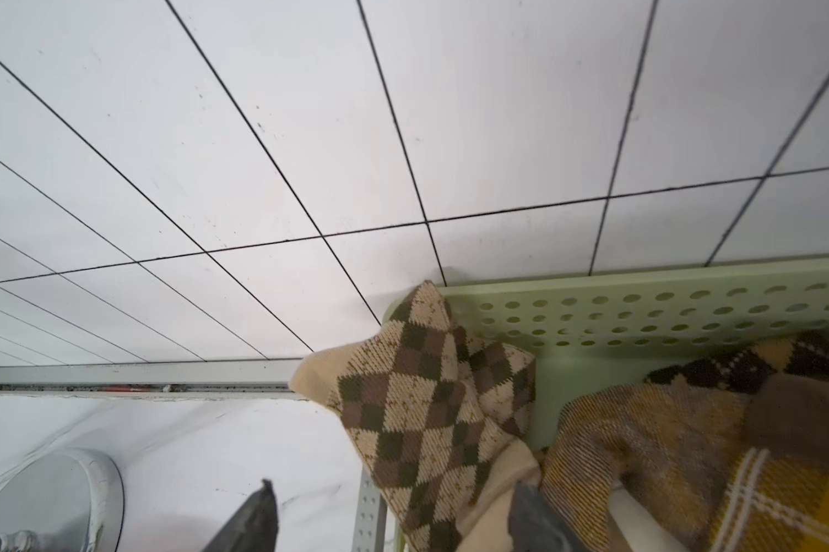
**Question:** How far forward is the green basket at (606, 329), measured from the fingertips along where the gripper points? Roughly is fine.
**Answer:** The axial distance from the jaws to the green basket at (606, 329) is 13 cm.

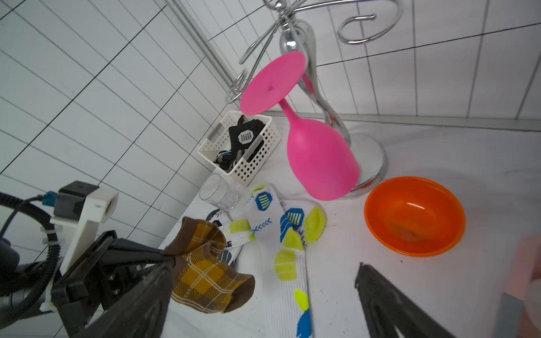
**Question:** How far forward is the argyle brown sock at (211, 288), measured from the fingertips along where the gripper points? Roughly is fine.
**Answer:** The axial distance from the jaws to the argyle brown sock at (211, 288) is 11 cm.

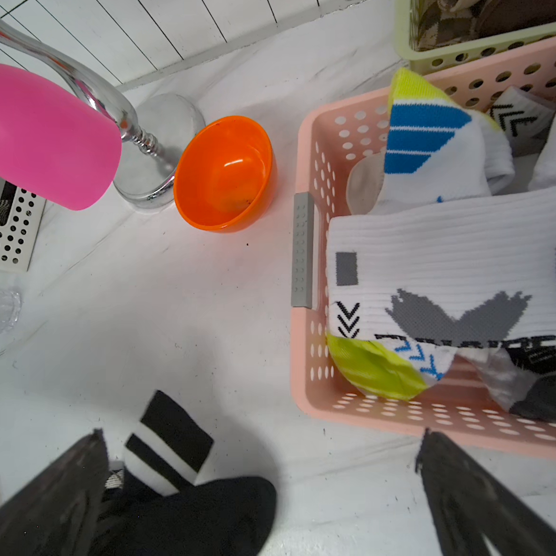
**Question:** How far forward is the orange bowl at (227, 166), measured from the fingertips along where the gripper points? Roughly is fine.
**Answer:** The axial distance from the jaws to the orange bowl at (227, 166) is 30 cm.

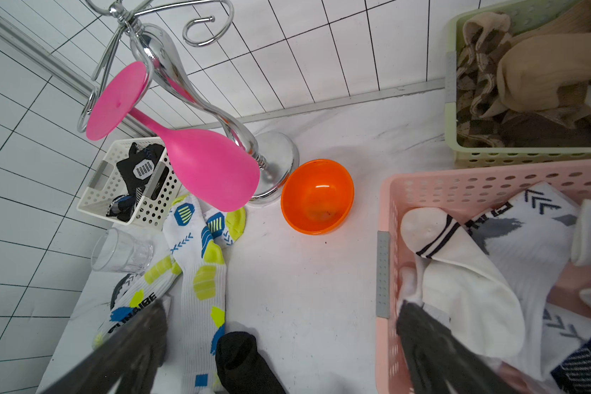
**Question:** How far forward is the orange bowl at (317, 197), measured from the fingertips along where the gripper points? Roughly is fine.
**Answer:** The axial distance from the jaws to the orange bowl at (317, 197) is 27 cm.

